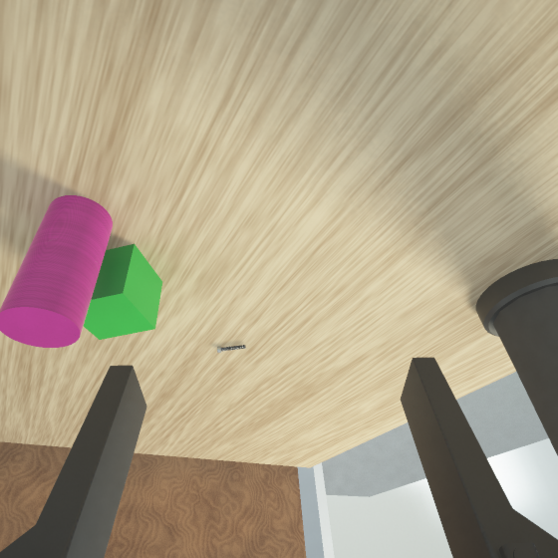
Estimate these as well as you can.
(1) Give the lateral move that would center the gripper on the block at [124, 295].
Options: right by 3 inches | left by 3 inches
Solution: left by 3 inches
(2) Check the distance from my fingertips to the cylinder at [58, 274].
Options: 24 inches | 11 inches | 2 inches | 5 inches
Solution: 5 inches
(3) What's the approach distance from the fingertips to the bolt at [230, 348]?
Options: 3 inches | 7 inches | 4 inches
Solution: 7 inches
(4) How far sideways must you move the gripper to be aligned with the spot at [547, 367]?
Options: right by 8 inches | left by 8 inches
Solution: right by 8 inches
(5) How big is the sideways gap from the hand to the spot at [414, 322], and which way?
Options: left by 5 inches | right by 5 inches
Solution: right by 5 inches
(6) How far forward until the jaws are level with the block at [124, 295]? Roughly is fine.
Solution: 4 inches
